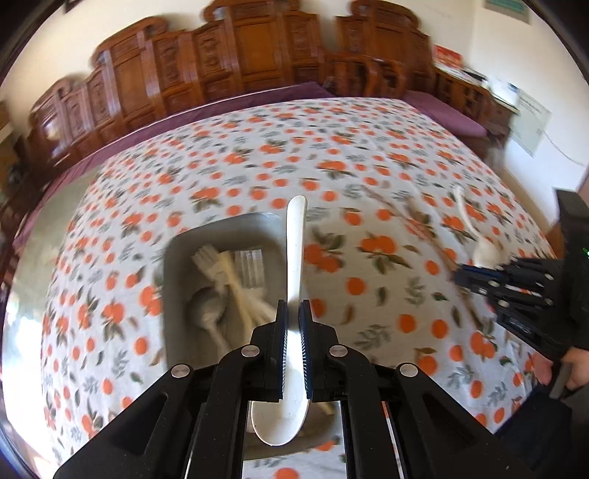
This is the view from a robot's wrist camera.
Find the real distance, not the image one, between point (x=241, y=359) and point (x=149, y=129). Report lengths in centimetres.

123.2 cm

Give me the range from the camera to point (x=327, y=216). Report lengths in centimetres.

28.4 cm

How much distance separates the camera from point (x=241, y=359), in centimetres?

7.3 cm

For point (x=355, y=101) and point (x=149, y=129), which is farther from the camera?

point (x=149, y=129)

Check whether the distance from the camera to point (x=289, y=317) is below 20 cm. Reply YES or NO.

YES

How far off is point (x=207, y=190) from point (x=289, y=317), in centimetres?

28.2 cm

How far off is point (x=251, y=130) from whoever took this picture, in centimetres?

44.3 cm

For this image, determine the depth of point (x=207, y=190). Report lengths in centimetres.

32.9 cm

